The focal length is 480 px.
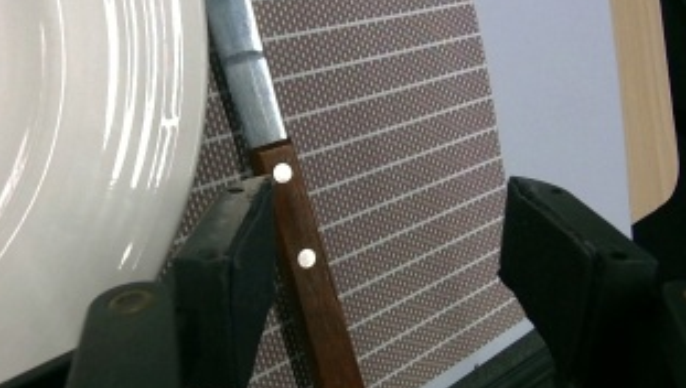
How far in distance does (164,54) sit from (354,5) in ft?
0.269

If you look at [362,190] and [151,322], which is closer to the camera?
[151,322]

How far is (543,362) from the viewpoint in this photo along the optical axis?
227mm

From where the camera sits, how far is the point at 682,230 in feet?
2.346

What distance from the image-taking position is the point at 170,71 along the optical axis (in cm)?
10.2

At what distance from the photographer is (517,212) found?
9.6cm

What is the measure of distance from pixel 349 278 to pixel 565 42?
0.149m

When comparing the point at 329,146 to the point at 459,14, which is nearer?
the point at 329,146

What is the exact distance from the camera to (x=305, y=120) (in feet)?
0.514

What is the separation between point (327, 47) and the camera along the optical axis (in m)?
0.159

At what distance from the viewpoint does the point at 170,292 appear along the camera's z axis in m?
0.070

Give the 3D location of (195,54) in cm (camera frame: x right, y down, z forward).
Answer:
(-3.2, -3.1, 10.4)

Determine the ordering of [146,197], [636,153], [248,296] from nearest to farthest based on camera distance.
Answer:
[248,296], [146,197], [636,153]

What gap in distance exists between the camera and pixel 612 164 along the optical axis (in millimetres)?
240

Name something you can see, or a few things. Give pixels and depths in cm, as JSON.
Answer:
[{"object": "wooden handle", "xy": [312, 294], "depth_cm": 15.1}, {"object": "striped placemat", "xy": [402, 87], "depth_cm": 17.5}, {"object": "white plate", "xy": [16, 128], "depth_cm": 9.9}]

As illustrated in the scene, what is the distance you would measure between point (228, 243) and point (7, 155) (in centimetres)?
5.9

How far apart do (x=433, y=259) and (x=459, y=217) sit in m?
0.021

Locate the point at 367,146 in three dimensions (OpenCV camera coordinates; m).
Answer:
(0.009, -0.017, 0.169)
